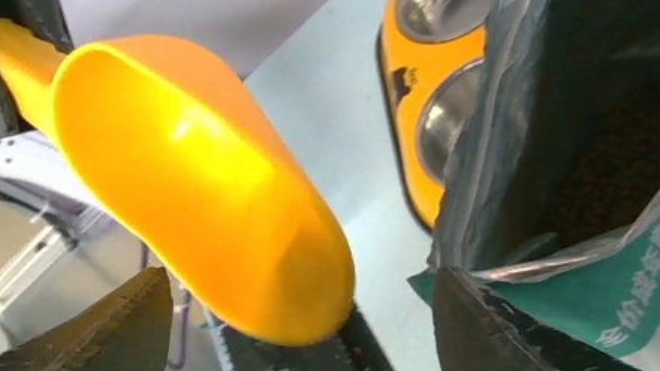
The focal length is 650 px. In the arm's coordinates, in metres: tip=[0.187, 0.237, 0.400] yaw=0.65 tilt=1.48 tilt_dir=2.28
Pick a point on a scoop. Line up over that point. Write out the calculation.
Scoop: at (142, 106)
Spot straight below the gripper: (302, 277)
Error right in the image ~ -0.035 m
Error up in the image ~ 0.049 m
Image right, in the arm's axes = (cos(yaw), sin(yaw)) = (cos(0.65), sin(0.65)) = (0.796, 0.605)
Image up, in the arm's axes = (-sin(yaw), cos(yaw)) = (-0.605, 0.796)
Move = error right * image right + error up * image up = -0.035 * (0.796, 0.605) + 0.049 * (-0.605, 0.796) = (-0.058, 0.018) m
Goal = tip + move = (0.187, 0.237) + (-0.058, 0.018) = (0.129, 0.255) m
Length of the move = sqrt((-0.058)**2 + 0.018**2) = 0.061 m
Already lined up (within 0.02 m)? 0.061 >= 0.02, so no
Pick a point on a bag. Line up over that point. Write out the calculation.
Bag: at (650, 62)
Spot straight below the gripper: (302, 277)
Error right in the image ~ 0.090 m
Error up in the image ~ 0.161 m
Image right, in the arm's axes = (cos(yaw), sin(yaw)) = (cos(0.65), sin(0.65)) = (0.796, 0.605)
Image up, in the arm's axes = (-sin(yaw), cos(yaw)) = (-0.605, 0.796)
Move = error right * image right + error up * image up = 0.090 * (0.796, 0.605) + 0.161 * (-0.605, 0.796) = (-0.026, 0.183) m
Goal = tip + move = (0.187, 0.237) + (-0.026, 0.183) = (0.161, 0.420) m
Length of the move = sqrt((-0.026)**2 + 0.183**2) = 0.185 m
Already lined up (within 0.02 m)? 0.185 >= 0.02, so no
